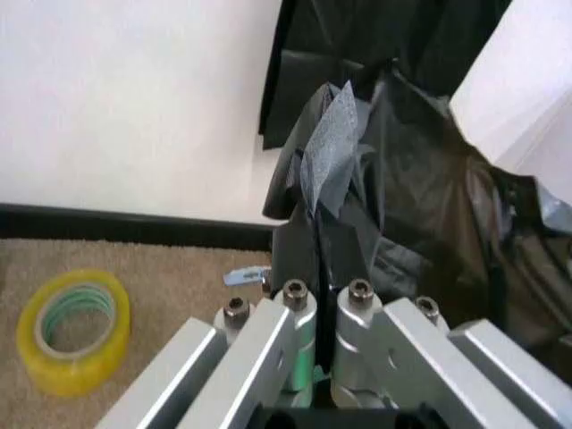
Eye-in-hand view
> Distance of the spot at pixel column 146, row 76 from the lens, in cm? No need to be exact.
It's about 37 cm away.
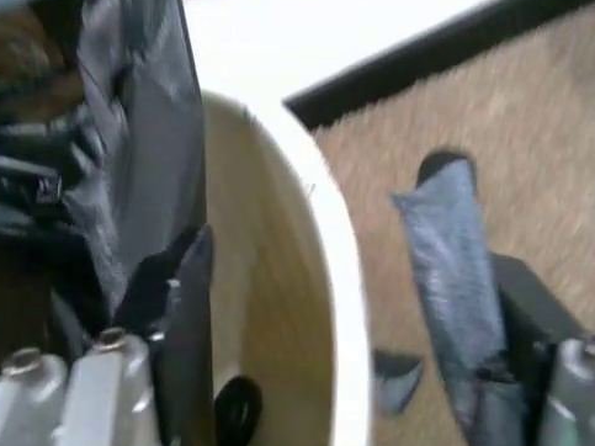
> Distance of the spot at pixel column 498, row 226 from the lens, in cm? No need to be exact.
It's about 42 cm away.
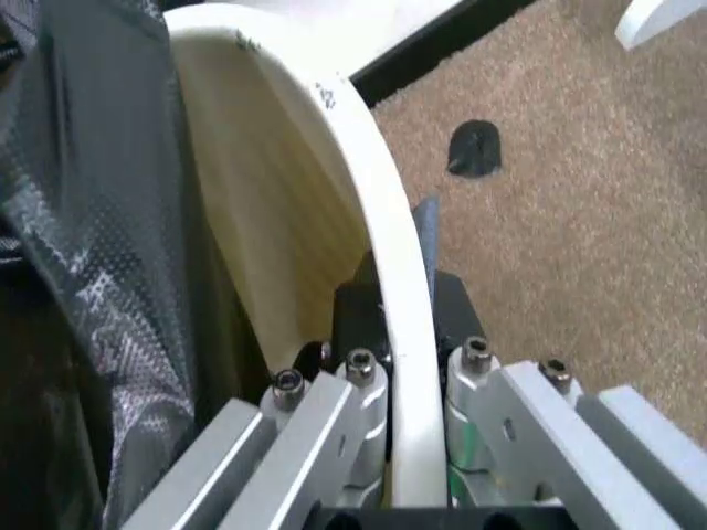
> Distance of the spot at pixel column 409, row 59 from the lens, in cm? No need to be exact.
It's about 47 cm away.
